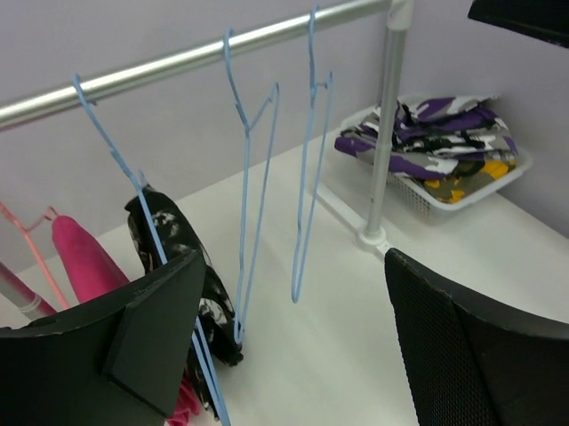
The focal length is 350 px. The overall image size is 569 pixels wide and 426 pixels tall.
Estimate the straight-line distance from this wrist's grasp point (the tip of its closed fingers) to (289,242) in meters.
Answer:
0.585

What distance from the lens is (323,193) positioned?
793 mm

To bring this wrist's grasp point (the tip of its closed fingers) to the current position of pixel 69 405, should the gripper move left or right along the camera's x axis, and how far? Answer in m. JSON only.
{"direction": "left", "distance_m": 0.043}

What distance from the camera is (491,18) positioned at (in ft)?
0.790

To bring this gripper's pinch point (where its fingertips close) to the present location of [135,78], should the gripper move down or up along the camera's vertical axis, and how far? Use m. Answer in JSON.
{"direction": "up", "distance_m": 0.130}

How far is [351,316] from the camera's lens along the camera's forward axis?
0.615 metres

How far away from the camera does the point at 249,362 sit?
0.574 metres

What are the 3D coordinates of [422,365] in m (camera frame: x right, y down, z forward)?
(0.040, 0.046, 0.104)

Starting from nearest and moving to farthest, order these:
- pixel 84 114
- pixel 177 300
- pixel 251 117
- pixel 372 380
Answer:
pixel 177 300, pixel 372 380, pixel 84 114, pixel 251 117

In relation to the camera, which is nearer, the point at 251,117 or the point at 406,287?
the point at 406,287

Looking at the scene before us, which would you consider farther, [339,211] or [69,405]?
[339,211]

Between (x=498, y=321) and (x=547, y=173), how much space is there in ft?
2.630

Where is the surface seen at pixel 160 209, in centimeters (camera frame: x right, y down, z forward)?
(-17.2, -0.5, 46.4)

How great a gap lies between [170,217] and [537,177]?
2.412 feet

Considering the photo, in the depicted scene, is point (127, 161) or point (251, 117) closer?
point (127, 161)

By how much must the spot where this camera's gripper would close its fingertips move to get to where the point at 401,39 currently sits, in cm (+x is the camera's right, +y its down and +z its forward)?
(12.8, -21.9, 24.5)

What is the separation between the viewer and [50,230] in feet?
2.322

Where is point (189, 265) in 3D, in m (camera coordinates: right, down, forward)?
(-0.037, 0.020, 0.131)

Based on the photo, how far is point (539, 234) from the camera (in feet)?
2.297

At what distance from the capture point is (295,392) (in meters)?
0.538

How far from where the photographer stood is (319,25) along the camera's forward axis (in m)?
0.333

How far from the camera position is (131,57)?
59.4 cm

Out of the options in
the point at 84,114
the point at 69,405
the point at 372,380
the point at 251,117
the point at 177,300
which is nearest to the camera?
the point at 69,405

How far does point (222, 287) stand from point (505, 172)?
60.7cm

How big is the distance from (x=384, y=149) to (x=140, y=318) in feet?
1.576

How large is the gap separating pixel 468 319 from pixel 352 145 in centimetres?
61.5

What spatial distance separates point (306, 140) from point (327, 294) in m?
0.447
